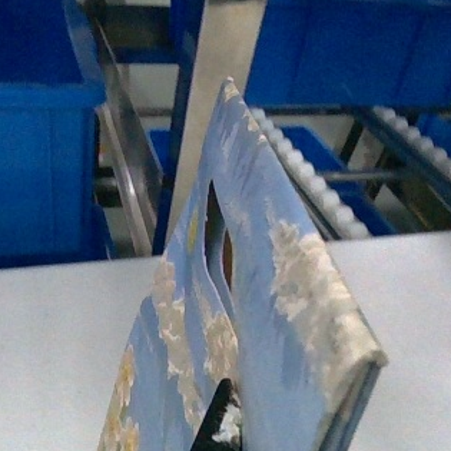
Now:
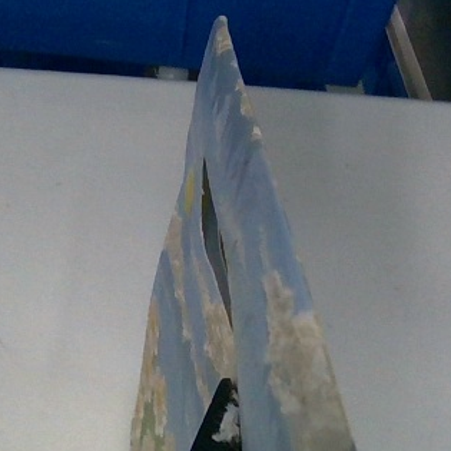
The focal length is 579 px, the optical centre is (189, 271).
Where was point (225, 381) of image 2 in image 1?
on the gripper
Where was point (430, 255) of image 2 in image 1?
[98, 365]
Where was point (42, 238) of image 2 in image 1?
out of view
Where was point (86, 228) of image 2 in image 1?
out of view
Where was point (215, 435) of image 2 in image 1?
on the gripper
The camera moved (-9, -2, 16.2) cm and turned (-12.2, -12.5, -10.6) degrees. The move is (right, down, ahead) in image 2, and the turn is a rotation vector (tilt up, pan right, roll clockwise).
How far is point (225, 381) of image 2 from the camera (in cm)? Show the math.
In image 1: it moves with the camera, so can't triangulate
Depth by eye ~ 8.8 cm
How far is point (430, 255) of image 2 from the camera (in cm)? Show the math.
In image 1: (98, 365)
Lens distortion: small
With the camera's turn undone = (98, 365) rotated by (12.2, 12.5, 10.6) degrees = (221, 234)
Parallax in x = 221 - 430 = -209 px
Pixels from centre = 221 - 189 = 32 px
Depth = (focal length * move right - pixels from centre * move ahead) / parallax = (579 * (-9) - 32 * 16.2) / (-209) = (-5211 - 518.4) / (-209) = -5729.4 / (-209) = 27.4 cm
